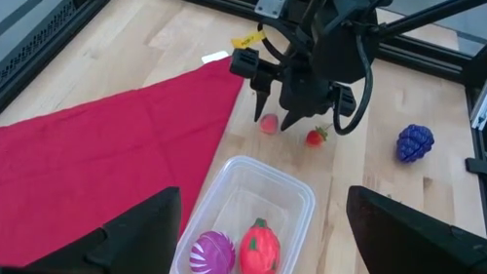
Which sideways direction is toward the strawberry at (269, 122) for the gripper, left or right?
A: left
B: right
B
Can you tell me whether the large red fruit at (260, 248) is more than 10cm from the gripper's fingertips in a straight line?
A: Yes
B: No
A
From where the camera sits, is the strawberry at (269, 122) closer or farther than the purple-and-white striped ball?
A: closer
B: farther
B
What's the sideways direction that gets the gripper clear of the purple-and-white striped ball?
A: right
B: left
A
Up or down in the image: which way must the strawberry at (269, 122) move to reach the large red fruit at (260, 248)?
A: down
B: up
A
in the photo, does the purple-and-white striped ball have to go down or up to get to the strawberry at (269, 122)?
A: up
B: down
A
